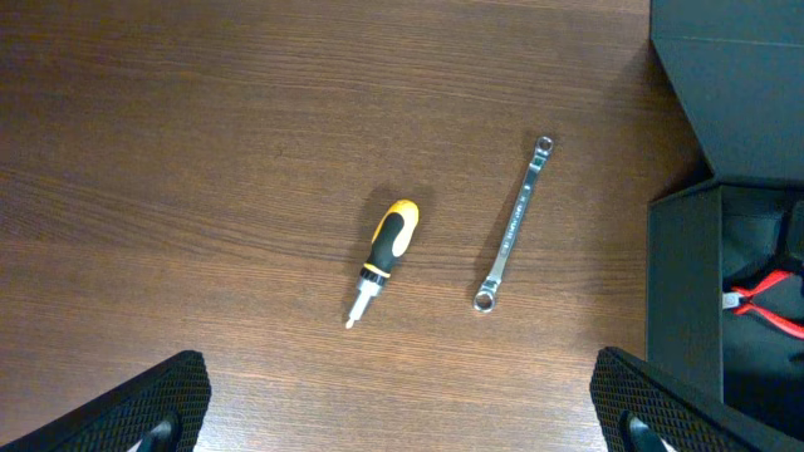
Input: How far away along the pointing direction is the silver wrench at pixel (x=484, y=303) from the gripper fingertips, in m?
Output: 0.221 metres
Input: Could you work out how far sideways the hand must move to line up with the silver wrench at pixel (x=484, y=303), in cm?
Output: 7.2 centimetres to the right
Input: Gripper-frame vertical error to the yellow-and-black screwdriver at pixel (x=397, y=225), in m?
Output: 0.076 metres down
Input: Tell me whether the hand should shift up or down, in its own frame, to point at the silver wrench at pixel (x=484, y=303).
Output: down
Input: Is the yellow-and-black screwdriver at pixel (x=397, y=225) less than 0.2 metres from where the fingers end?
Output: no
